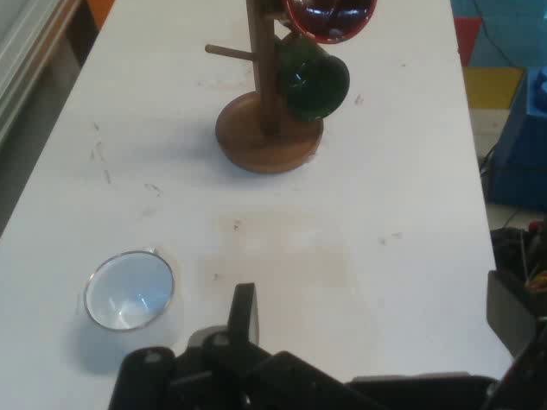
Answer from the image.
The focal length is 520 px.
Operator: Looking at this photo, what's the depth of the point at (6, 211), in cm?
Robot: 106.6 centimetres
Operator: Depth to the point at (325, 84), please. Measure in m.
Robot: 0.635 metres
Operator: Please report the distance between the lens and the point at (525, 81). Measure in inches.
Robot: 45.9 inches
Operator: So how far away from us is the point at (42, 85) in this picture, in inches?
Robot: 45.3 inches
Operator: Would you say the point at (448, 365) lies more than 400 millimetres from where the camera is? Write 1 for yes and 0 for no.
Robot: 1
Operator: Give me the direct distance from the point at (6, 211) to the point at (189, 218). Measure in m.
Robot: 0.600 metres
